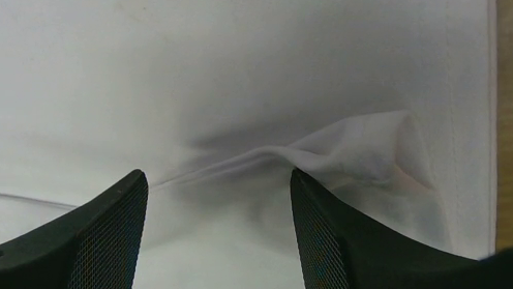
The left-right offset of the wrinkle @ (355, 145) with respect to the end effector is 5 cm to the right.
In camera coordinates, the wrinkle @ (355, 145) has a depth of 13 cm.
